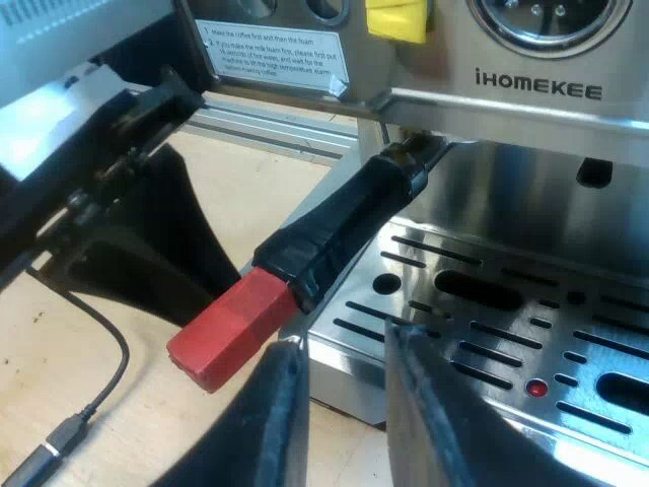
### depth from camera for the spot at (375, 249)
43.5 centimeters

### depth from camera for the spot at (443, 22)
17.6 centimeters

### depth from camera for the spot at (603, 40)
15.5 centimeters

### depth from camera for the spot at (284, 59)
23.2 centimeters

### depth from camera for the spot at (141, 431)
43.9 centimeters

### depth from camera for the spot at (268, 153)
65.8 centimeters

